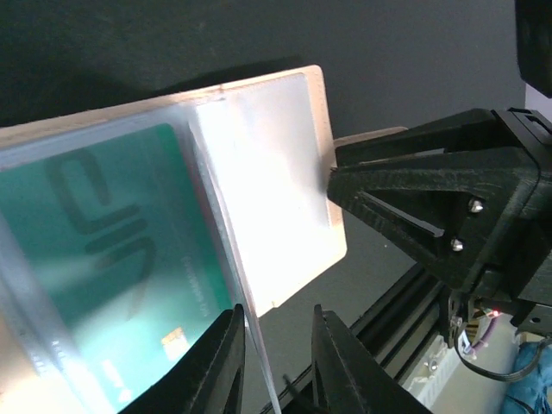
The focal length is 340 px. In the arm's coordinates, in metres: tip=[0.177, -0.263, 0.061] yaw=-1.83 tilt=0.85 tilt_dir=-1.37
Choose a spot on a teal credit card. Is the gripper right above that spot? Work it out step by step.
Teal credit card: pixel (106, 219)
Going straight down, the gripper lands at: (196, 289)
Error right in the image ≈ -0.030 m
Error up in the image ≈ 0.029 m
Image right, in the arm's axes = (cos(yaw), sin(yaw)) = (cos(-1.83), sin(-1.83)) = (-0.256, -0.967)
Image up, in the arm's axes = (-sin(yaw), cos(yaw)) = (0.967, -0.256)
Move = error right × image right + error up × image up = -0.030 × (-0.256, -0.967) + 0.029 × (0.967, -0.256) = (0.036, 0.022) m
Goal = tip + move = (0.177, -0.263) + (0.036, 0.022) = (0.213, -0.241) m
Length of the move = √(0.036² + 0.022²) = 0.042 m
Lined up (within 0.02 m)? 0.042 ≥ 0.02, so no
